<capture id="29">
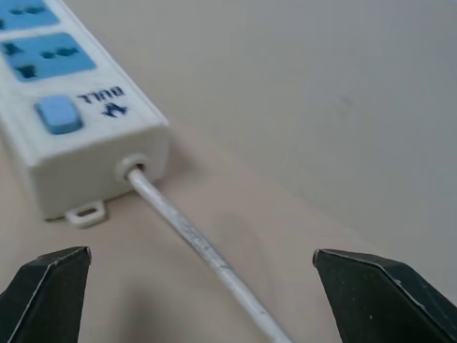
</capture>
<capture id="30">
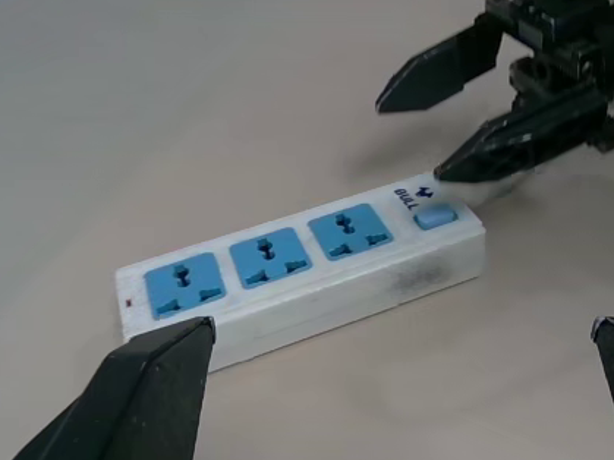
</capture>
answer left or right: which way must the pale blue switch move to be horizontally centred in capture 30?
left
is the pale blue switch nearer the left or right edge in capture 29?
left
